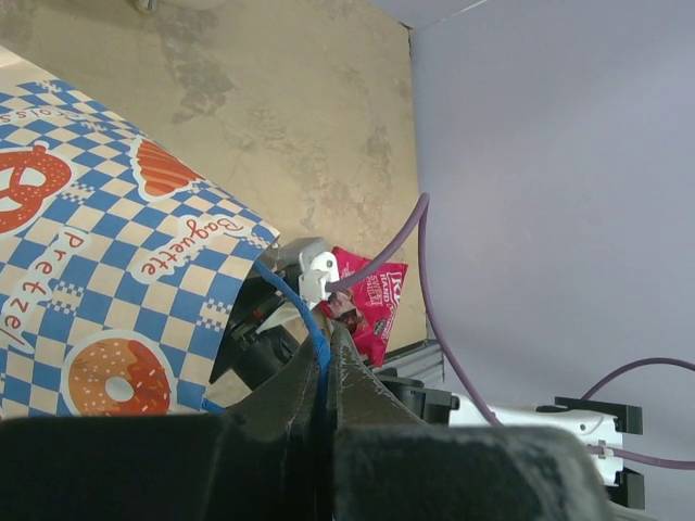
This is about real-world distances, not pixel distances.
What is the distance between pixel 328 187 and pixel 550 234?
45.1 centimetres

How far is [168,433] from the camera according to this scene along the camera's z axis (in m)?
0.032

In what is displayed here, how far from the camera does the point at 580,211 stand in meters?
0.798

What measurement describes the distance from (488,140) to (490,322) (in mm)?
394

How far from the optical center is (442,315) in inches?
38.73

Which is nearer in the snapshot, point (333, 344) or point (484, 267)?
point (333, 344)

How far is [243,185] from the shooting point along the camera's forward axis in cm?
59.6

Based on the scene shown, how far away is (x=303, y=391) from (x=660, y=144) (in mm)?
859

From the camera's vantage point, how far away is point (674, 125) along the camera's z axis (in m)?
0.704

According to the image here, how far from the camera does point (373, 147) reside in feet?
2.743

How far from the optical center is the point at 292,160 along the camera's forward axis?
2.195ft

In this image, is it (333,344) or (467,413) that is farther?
(467,413)

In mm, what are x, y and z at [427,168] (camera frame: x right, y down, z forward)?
(175, -225, 996)

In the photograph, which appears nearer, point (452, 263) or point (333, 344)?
point (333, 344)

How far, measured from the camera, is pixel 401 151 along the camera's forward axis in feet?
3.003

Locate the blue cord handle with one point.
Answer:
[310,315]

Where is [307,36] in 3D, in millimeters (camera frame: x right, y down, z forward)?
(-77, -385, 709)

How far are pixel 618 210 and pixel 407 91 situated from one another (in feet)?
1.645
